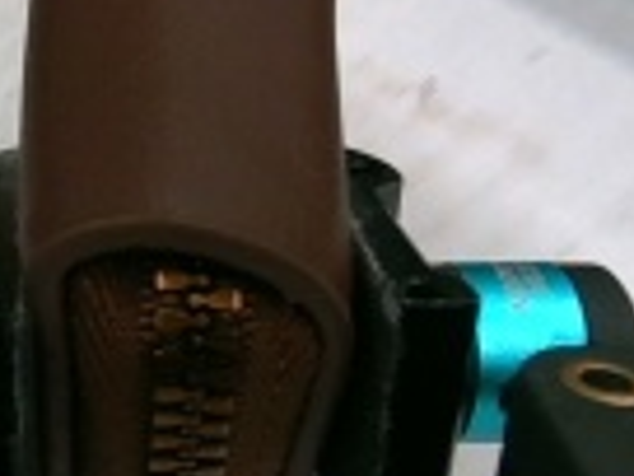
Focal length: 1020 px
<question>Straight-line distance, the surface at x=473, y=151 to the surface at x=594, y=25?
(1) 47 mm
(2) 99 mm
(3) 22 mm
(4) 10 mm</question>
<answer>1</answer>
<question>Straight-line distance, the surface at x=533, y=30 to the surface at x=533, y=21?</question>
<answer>3 mm</answer>
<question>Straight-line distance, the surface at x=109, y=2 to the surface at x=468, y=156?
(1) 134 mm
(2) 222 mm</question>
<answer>1</answer>
